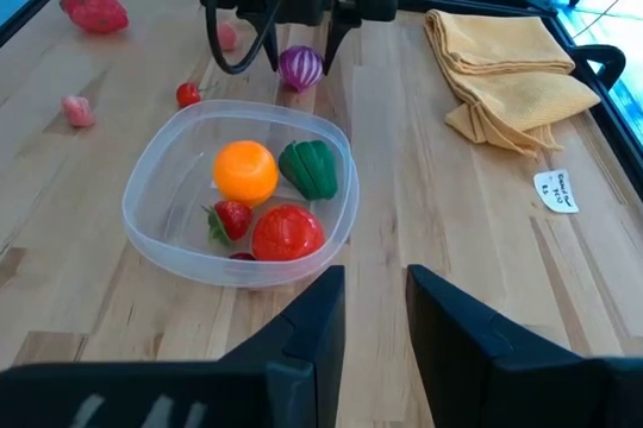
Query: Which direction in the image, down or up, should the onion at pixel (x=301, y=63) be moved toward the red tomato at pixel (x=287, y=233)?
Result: Down.
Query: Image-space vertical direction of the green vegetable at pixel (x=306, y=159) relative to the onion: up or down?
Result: Down.
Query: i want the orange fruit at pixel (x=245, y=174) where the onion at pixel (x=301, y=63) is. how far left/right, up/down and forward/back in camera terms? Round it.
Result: Right: 3 cm; up: 14 cm; forward: 12 cm.
